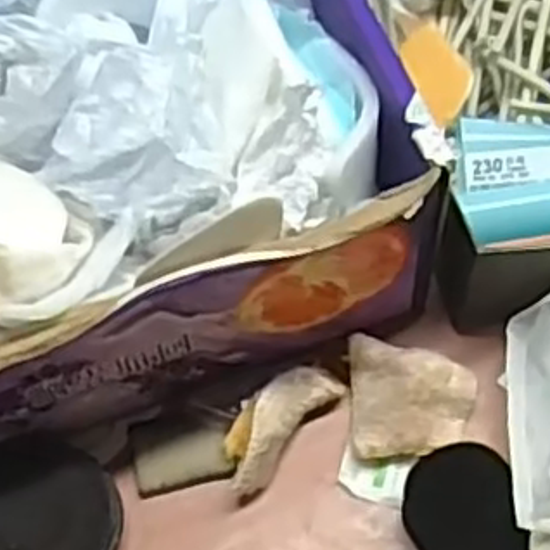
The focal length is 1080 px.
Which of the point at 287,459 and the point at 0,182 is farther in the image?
the point at 287,459

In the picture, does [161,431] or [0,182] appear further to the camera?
[161,431]

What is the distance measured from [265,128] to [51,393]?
18.1cm

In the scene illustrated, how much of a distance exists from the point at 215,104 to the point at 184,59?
5.1 cm

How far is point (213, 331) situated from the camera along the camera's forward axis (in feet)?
1.957

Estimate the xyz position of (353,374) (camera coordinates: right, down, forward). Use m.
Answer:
(0.047, 0.060, 0.654)

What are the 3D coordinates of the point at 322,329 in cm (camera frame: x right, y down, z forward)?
(2.8, 3.2, 64.3)

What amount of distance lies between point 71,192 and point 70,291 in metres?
0.049

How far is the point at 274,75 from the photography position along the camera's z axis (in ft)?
1.959

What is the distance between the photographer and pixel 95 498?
60.4 centimetres

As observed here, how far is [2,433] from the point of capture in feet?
1.979

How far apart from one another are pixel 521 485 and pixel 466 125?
0.221 metres

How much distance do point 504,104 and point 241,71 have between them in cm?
19.6

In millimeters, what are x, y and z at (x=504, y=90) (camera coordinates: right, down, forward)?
(149, -118, 714)

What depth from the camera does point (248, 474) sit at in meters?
0.609

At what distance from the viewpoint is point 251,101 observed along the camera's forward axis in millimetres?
601

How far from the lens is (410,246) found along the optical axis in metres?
0.607

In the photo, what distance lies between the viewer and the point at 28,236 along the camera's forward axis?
570 mm

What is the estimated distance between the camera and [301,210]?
0.565 metres

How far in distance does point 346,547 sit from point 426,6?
353 millimetres
